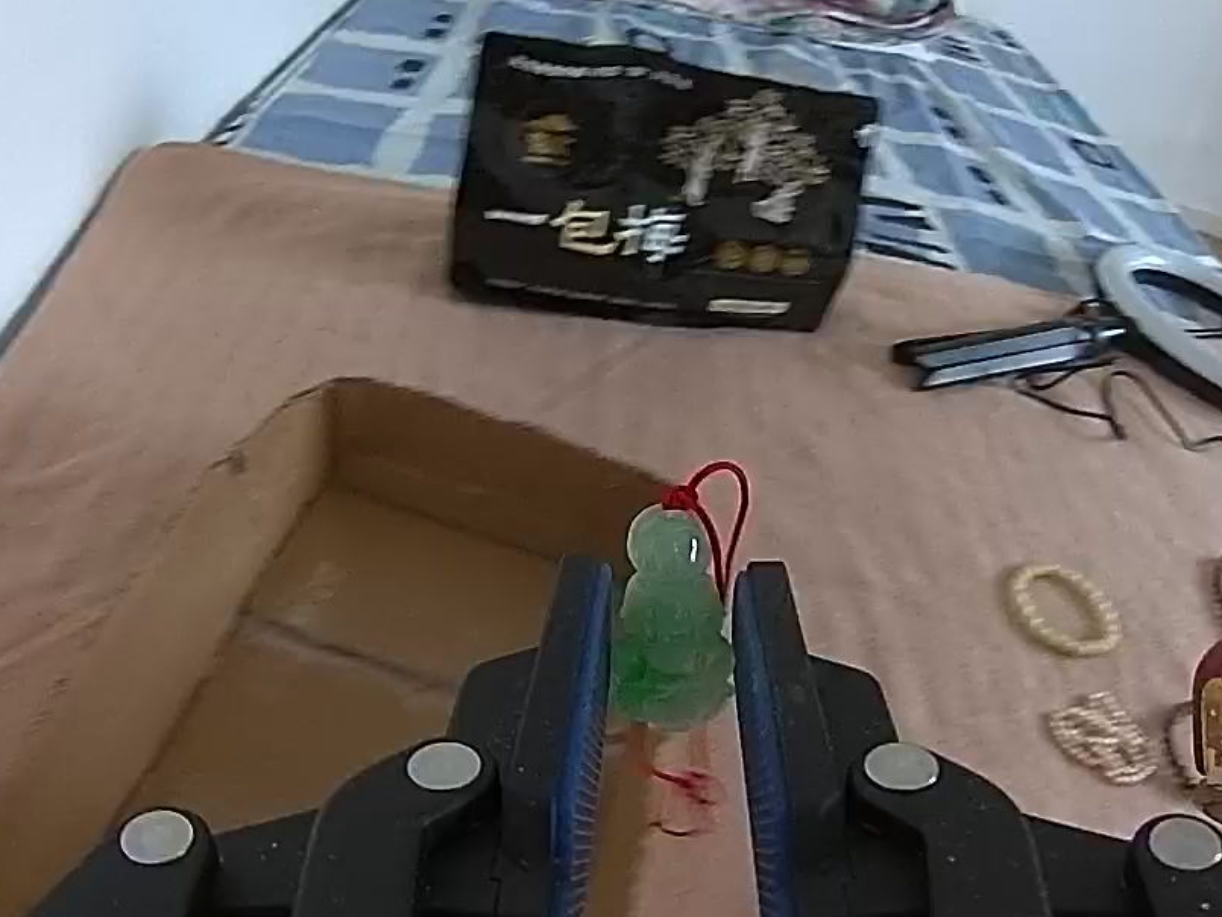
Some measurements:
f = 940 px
Given a maximum jaw aperture of 0.081 m, is the black printed packet too wide to be grasped between the jaws?
=> Yes.
Across the image, toward the black printed packet, which way does the cardboard box located at (378,539) need to go? Left or right?
=> Right.
In the displayed image, does the black printed packet lie down or up relative to the cardboard box located at (378,539)?
=> Up.
